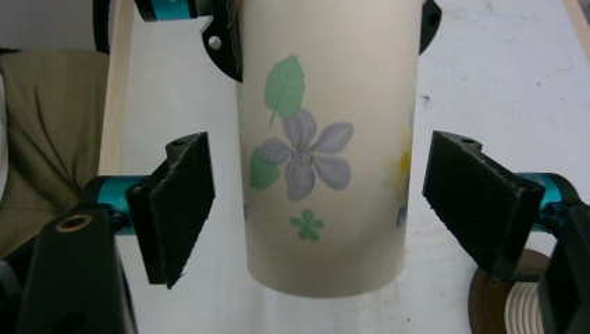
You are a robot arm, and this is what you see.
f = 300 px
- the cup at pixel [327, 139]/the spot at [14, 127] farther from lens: the spot at [14, 127]
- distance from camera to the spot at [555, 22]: 37.7 cm
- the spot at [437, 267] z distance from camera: 23.8 cm
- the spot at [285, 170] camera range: 9.5 cm
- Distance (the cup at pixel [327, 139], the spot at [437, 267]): 19.8 cm
